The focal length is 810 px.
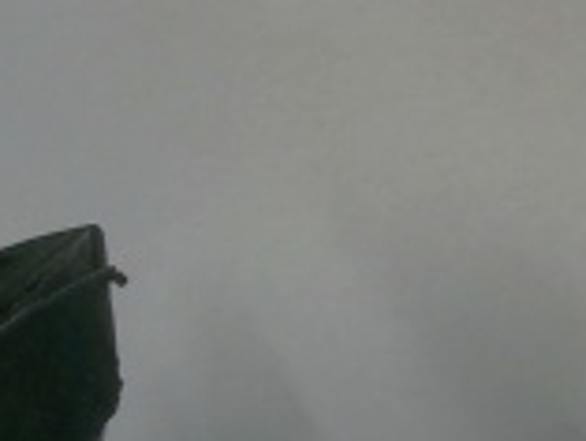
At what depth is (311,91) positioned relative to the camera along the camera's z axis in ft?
0.63

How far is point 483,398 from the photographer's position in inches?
5.36

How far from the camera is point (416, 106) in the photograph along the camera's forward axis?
0.18 meters

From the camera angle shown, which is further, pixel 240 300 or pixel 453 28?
pixel 453 28

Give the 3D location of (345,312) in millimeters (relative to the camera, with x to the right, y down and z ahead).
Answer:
(10, 17, 151)

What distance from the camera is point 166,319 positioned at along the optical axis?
0.16 m

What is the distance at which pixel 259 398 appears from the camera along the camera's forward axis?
14.3 cm

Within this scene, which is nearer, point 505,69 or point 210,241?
point 210,241

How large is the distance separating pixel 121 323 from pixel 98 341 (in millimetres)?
71

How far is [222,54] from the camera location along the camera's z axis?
0.20 m

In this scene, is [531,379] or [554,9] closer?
[531,379]

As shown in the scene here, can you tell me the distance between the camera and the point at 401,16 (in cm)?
20.6

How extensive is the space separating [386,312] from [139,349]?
0.04 meters

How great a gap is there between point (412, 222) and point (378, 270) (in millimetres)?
14

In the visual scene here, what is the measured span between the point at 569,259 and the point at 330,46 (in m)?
0.08

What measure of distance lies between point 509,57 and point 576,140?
1.23 inches

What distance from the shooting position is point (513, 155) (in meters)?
0.17

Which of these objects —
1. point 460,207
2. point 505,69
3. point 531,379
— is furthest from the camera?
point 505,69

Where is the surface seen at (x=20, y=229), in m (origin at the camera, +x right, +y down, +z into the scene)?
(-0.054, 0.002, 0.176)

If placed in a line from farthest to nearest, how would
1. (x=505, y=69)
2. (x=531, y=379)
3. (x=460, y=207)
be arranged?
(x=505, y=69)
(x=460, y=207)
(x=531, y=379)

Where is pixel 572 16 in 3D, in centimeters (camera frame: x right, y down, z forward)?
(7.1, -5.2, 19.8)

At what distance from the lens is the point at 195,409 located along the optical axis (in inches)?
5.64
